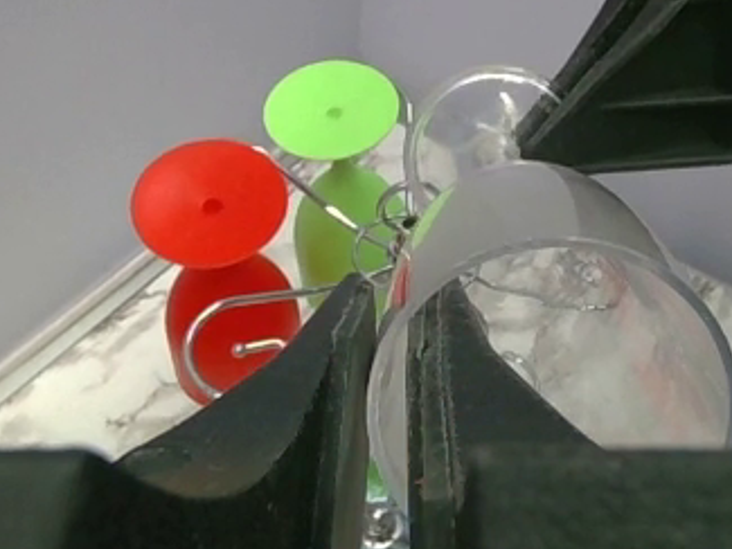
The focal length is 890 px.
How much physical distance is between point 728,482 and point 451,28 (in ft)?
3.092

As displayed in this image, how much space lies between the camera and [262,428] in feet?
0.282

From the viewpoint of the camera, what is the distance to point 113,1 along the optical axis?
0.684m

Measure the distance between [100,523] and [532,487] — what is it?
16mm

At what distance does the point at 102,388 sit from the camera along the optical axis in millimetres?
767

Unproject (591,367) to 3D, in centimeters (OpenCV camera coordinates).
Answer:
(4.8, 2.0, 18.6)

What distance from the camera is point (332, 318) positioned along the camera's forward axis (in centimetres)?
12.3

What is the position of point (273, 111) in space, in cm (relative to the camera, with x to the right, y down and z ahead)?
(-5.1, -9.1, 49.0)

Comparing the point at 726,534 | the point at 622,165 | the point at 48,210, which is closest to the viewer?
the point at 726,534

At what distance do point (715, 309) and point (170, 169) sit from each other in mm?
600

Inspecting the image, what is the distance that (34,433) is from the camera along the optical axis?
2.424 ft

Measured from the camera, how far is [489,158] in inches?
12.57

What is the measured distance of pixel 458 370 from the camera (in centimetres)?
10.0

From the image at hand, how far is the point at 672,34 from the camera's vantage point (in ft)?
0.971

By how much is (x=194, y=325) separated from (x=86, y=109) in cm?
30.7

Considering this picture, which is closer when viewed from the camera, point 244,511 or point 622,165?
point 244,511

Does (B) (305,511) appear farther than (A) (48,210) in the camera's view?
No

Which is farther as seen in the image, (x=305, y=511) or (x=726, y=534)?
(x=305, y=511)

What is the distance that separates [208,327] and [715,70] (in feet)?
1.002

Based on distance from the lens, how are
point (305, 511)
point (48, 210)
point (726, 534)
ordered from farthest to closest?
point (48, 210) → point (305, 511) → point (726, 534)

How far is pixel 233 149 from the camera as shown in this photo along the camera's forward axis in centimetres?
45.2

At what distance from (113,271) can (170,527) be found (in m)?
0.838

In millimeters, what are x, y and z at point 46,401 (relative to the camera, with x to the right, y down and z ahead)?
(-260, 102, 757)
